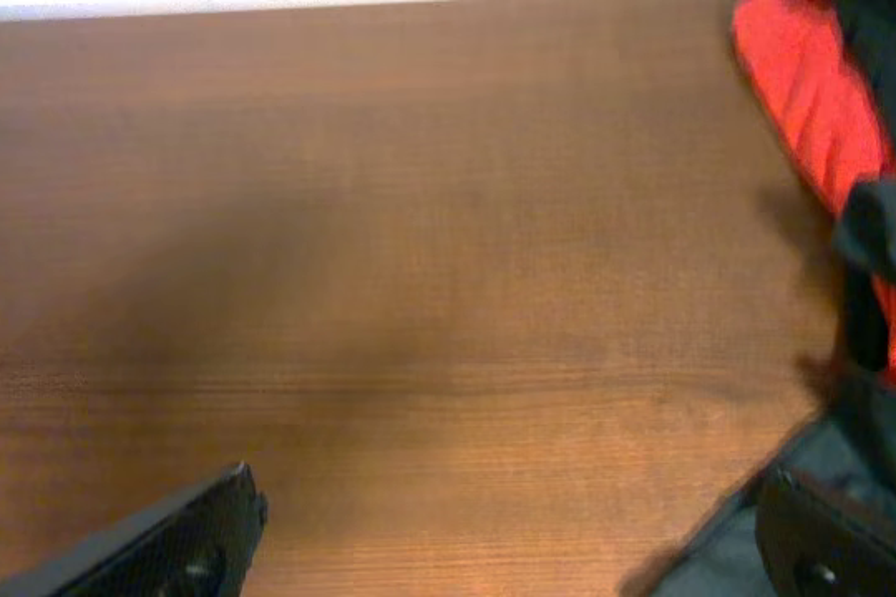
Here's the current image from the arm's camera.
Lining up with the red garment at [813, 90] — what's the left/right and up/down move for the gripper?
Answer:
right: 221 millimetres; up: 47 millimetres
How far forward is the red garment at [813, 90], measured from the fingertips along where the gripper points?
Answer:
about 347 millimetres
